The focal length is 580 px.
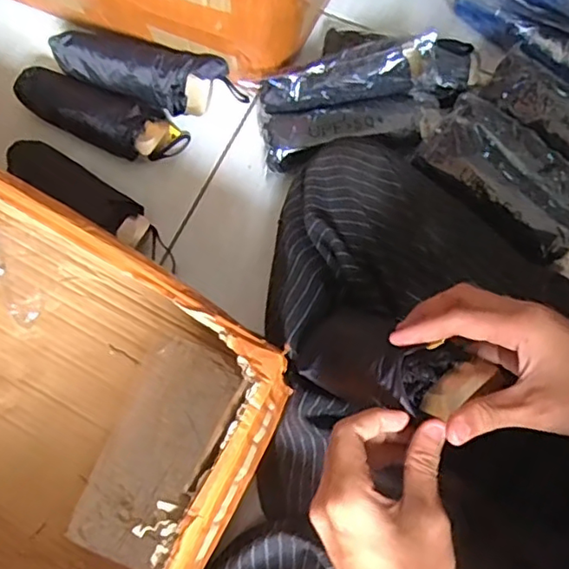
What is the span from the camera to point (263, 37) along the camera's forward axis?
0.579m

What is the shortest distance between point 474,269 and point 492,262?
0.019 meters

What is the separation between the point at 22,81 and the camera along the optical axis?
0.634m

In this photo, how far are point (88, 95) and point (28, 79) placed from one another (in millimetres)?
68

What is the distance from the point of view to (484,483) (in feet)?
1.271

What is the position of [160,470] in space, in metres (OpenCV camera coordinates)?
(-0.116, 0.174, 0.546)

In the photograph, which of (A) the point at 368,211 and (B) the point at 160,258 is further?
(B) the point at 160,258

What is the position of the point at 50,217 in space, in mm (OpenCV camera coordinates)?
(-173, -50, 432)

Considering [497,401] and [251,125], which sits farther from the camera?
[251,125]

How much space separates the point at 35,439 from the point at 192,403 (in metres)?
0.153

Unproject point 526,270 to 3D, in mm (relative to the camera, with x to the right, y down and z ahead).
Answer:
(207, -12, 499)

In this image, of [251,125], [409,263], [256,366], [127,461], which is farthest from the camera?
[251,125]

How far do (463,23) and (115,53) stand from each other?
0.404 meters

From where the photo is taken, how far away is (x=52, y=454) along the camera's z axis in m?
0.556

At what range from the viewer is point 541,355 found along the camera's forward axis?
1.044ft

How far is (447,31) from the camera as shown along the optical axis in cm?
70.6

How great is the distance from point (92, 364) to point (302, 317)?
0.764 ft

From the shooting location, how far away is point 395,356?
14.34 inches

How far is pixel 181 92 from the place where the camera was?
630mm

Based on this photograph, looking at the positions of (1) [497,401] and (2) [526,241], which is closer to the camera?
(1) [497,401]

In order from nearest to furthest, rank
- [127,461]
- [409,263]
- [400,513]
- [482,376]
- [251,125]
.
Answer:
[400,513], [482,376], [409,263], [127,461], [251,125]

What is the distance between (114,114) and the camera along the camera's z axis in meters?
0.622

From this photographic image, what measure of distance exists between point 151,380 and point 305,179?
24.6 centimetres
